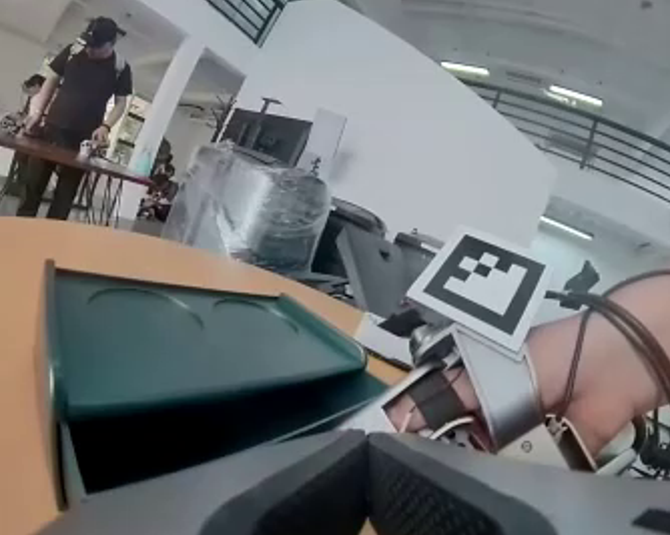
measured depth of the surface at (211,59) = 3.79 metres.
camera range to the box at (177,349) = 0.20 metres.
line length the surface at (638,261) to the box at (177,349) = 6.26 metres.
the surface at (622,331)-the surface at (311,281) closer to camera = The surface at (622,331).
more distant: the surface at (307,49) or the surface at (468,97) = The surface at (307,49).
